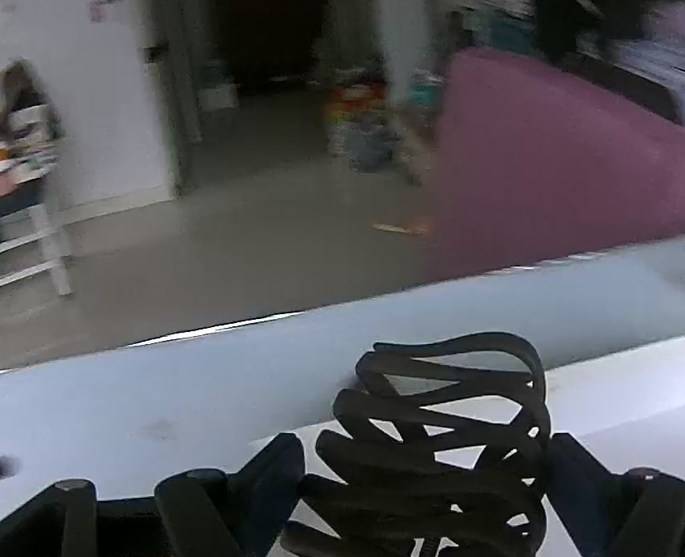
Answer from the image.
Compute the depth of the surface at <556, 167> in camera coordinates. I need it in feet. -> 2.7 feet.
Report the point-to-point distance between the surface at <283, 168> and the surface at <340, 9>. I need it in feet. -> 4.5 feet.
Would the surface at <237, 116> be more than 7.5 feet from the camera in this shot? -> Yes.
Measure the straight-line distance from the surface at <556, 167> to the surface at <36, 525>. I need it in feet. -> 2.8 feet.
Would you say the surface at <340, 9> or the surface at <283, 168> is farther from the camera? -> The surface at <340, 9>.
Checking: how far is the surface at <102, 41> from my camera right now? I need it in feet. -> 7.5 feet.
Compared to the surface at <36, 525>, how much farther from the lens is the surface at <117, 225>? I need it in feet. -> 8.0 feet.
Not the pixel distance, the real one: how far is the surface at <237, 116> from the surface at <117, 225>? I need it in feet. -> 4.8 feet.
